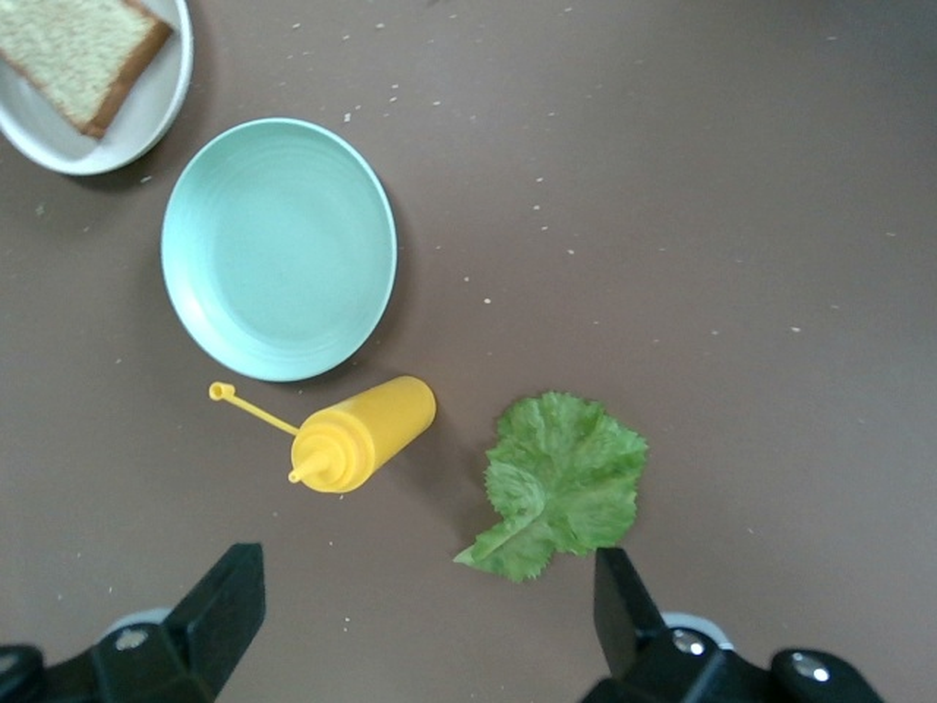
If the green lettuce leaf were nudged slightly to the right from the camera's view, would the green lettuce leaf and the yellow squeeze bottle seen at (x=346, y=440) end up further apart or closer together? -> Further apart
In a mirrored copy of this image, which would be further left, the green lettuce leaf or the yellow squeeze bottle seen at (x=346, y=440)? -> The green lettuce leaf
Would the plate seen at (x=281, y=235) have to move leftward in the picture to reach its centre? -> No
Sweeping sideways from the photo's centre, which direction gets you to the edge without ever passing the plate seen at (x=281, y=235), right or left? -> Right
